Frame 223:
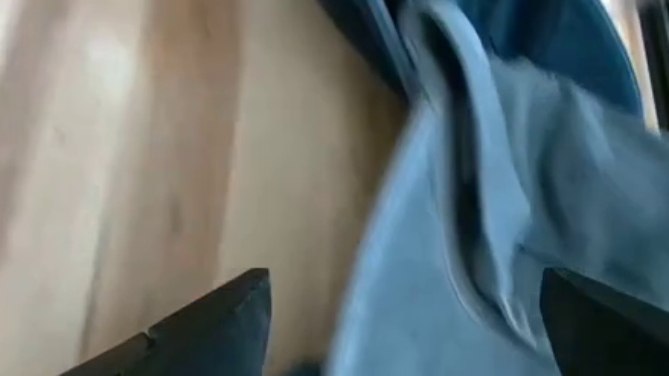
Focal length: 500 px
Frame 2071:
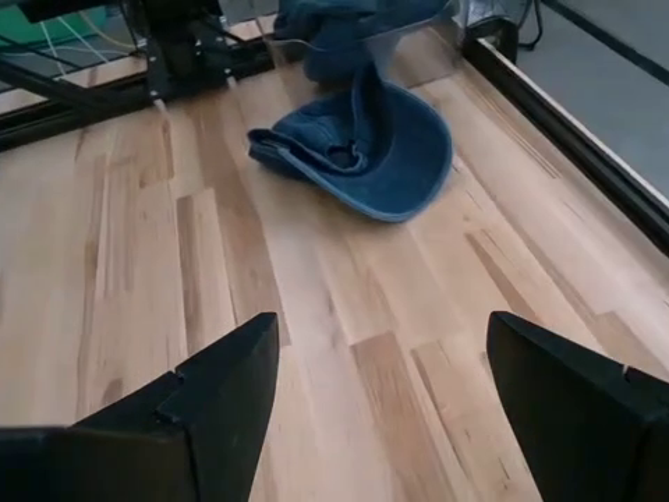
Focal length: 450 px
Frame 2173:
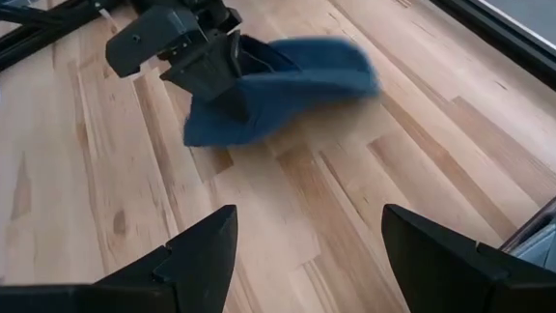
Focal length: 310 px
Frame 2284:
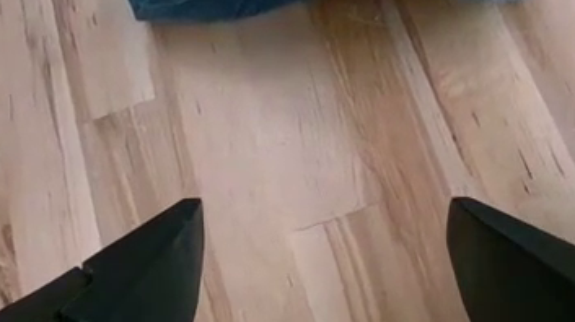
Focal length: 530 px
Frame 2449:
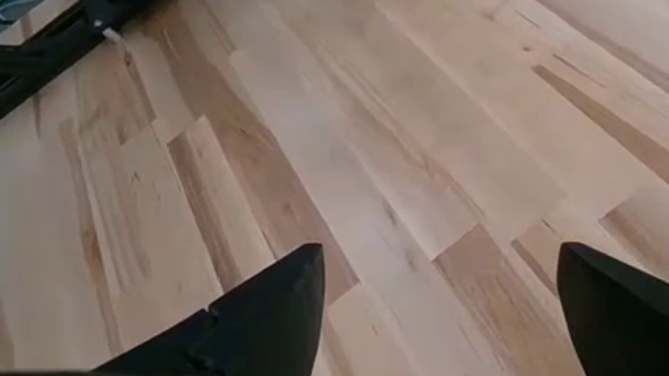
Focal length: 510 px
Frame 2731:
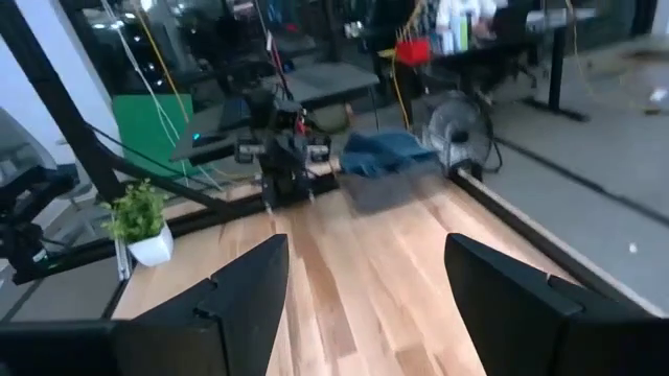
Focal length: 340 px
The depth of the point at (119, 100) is 324 cm.
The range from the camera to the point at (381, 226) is 69 cm.
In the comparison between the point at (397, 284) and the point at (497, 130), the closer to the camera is the point at (397, 284).
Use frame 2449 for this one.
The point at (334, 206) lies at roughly 36 cm from the camera.
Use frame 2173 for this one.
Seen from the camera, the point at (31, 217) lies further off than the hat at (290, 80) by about 13 cm.
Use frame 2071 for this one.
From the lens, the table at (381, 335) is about 37 cm away.
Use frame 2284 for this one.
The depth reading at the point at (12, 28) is 29 cm.
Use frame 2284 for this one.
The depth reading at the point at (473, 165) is 25 cm.
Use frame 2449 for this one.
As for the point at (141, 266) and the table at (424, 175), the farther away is the point at (141, 266).
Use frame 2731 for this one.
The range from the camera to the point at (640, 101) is 301 cm.
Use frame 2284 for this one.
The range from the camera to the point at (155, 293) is 8 cm.
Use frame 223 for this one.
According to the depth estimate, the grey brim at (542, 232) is 23 cm from the camera.
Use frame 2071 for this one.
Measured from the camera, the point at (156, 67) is 68 cm away.
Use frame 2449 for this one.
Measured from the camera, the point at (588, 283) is 9 cm away.
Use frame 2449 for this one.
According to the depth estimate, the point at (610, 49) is 32 cm from the camera.
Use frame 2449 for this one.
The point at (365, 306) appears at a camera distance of 32 cm.
